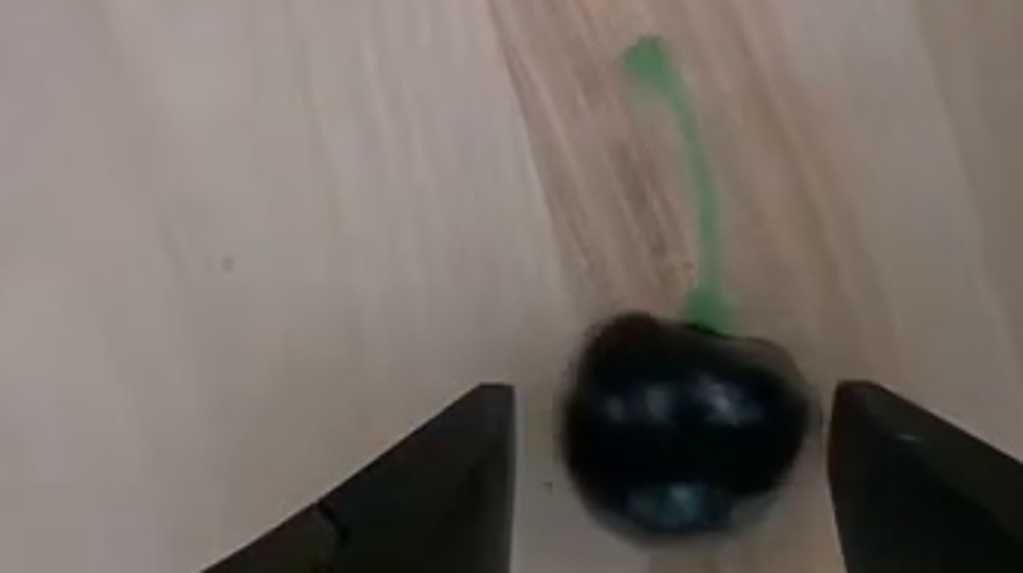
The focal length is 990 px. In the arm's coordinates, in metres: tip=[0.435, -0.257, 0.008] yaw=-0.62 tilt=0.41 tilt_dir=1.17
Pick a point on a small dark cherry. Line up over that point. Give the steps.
Small dark cherry: at (687, 425)
Going straight down, the gripper lands at: (652, 432)
Gap right in the picture ~ 0.004 m
Gap up in the picture ~ 0.002 m
Picture right, in the arm's axes = (cos(yaw), sin(yaw)) = (cos(-0.62), sin(-0.62)) = (0.814, -0.581)
Picture up, in the arm's axes = (-sin(yaw), cos(yaw)) = (0.581, 0.814)
Move = gap right * picture right + gap up * picture up = 0.004 * (0.814, -0.581) + 0.002 * (0.581, 0.814) = (0.004, -0.001) m
New position = tip + move = (0.435, -0.257) + (0.004, -0.001) = (0.439, -0.258) m
Length of the move = sqrt(0.004**2 + (-0.001)**2) = 0.004 m
Lined up before moving (within 0.02 m)? 0.004 < 0.02, so yes
